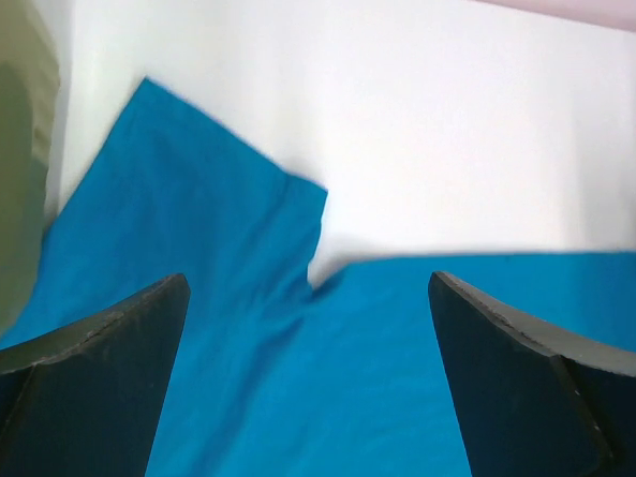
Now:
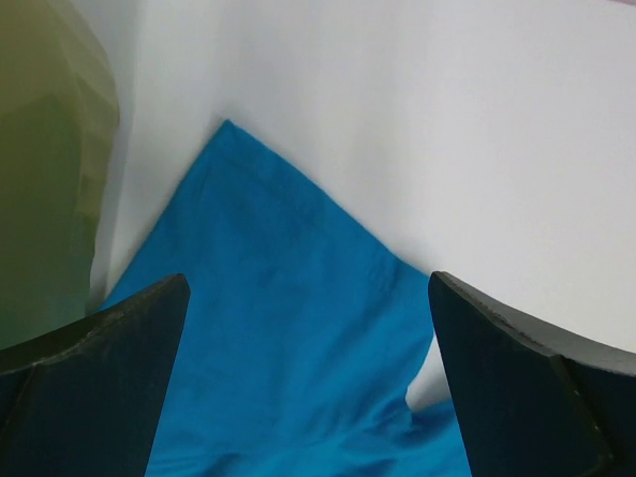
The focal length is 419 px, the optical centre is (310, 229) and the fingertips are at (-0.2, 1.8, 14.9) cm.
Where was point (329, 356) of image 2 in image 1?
[242, 246]
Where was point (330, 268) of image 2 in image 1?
[236, 181]
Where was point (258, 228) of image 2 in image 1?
[177, 156]
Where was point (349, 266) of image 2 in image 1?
[250, 178]
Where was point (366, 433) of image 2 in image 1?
[278, 302]
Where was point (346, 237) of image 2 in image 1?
[246, 158]
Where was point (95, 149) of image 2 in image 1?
[43, 109]
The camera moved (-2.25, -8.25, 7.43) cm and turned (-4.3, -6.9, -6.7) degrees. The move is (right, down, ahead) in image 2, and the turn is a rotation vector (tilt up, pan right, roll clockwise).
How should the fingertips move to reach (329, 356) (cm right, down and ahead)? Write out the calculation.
Same point in image 1: (242, 246)
Lens distortion: small
With the camera's turn undone = (242, 246) rotated by (4.3, 6.9, 6.7) degrees = (293, 210)
Parallax in y = 210 - 356 = -146 px
Pixels from centre = 210 - 229 = -19 px
Depth = (focal length × move down - pixels from centre × move ahead) / parallax = (419 × (-8.25) - (-19) × 7.43) / (-146) = (-3456.75 - (-141.17)) / (-146) = -3315.58 / (-146) = 22.7 cm
Right of the camera = (x - centre x) × depth / focal length = (329 - 310) × 22.7 / 419 = 1.0 cm
Down from the camera = (y - centre y) × depth / focal length = (356 - 229) × 22.7 / 419 = 6.9 cm
From the fingertips = (right, down, depth) - fingertips = (1.0, 6.9, 22.7) - (-0.2, 1.8, 14.9) = (1.2, 5.1, 7.8) cm
Between the fingers? no
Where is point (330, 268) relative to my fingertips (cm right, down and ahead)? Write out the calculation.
Same point in image 1: (236, 181)
Lens distortion: small
With the camera's turn undone = (236, 181) rotated by (4.3, 6.9, 6.7) degrees = (294, 144)
Parallax in y = 144 - 268 = -124 px
Pixels from centre = 144 - 229 = -85 px
Depth = (focal length × move down - pixels from centre × move ahead) / parallax = (419 × (-8.25) - (-85) × 7.43) / (-124) = (-3456.75 - (-631.55)) / (-124) = -2825.2 / (-124) = 22.8 cm
Right of the camera = (x - centre x) × depth / focal length = (330 - 310) × 22.8 / 419 = 1.1 cm
Down from the camera = (y - centre y) × depth / focal length = (268 - 229) × 22.8 / 419 = 2.1 cm
From the fingertips = (right, down, depth) - fingertips = (1.1, 2.1, 22.8) - (-0.2, 1.8, 14.9) = (1.3, 0.3, 7.9) cm
Between the fingers? no
